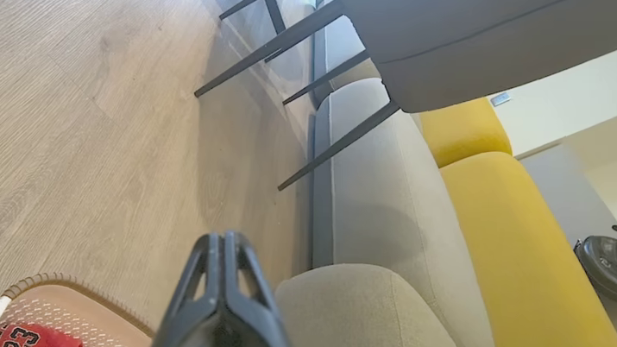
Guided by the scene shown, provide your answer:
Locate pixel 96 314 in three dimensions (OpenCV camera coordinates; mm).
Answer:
(-229, 154, 421)

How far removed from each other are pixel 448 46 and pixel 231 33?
76.5 cm

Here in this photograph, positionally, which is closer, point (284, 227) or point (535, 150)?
point (284, 227)

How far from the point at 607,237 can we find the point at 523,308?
751 mm

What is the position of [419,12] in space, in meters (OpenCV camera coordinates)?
(0.227, -0.338, 0.951)

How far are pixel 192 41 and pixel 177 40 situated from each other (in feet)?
0.247

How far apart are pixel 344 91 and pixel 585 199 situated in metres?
1.293

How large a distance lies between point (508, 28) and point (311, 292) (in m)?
0.666

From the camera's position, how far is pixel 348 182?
4.455 feet

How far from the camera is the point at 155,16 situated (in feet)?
3.453

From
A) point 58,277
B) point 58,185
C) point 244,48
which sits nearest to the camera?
point 58,277

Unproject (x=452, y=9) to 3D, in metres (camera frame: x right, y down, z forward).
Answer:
(0.287, -0.333, 0.931)

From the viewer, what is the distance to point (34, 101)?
607mm

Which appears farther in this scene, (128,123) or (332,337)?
(128,123)

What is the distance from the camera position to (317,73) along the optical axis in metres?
2.066

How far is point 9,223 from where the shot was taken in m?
0.491

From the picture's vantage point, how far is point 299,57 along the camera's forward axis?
2.081m

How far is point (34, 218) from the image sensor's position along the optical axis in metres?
0.525

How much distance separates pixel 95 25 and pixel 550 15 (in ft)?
2.970

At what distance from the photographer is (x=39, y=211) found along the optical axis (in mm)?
537

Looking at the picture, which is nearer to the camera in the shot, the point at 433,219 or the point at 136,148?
the point at 136,148

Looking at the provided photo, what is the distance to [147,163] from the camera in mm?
788

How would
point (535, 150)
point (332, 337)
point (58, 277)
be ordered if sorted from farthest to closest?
point (535, 150) > point (332, 337) > point (58, 277)
